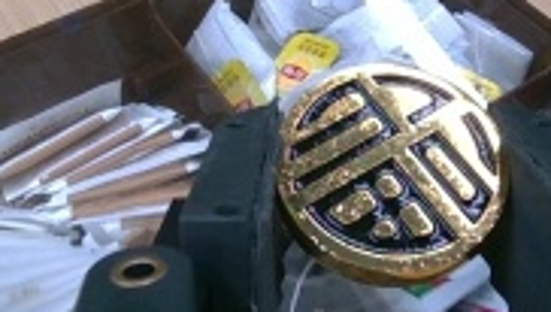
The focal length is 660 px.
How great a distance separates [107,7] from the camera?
0.916ft

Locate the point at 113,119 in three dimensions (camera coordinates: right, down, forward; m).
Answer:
(-0.065, -0.015, 0.272)

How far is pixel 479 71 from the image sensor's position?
273 mm

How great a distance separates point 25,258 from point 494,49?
0.196 metres

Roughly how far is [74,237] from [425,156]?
0.518ft

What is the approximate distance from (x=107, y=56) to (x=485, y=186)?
230 mm

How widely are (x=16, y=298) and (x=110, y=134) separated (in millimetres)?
79

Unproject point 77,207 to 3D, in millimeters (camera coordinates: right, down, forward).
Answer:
(-69, 18, 240)

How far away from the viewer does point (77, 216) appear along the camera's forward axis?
0.237 meters

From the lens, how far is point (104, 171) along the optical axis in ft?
0.842

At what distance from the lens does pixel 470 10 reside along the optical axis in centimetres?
28.5

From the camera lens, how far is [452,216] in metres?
0.085

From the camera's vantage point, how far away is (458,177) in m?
0.087

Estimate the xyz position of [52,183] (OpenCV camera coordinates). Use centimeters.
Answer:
(-8.2, 1.0, 25.4)

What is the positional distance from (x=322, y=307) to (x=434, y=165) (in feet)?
0.385

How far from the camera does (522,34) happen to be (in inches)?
10.51

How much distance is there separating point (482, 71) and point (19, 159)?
190 millimetres

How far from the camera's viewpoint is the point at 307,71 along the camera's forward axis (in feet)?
0.880
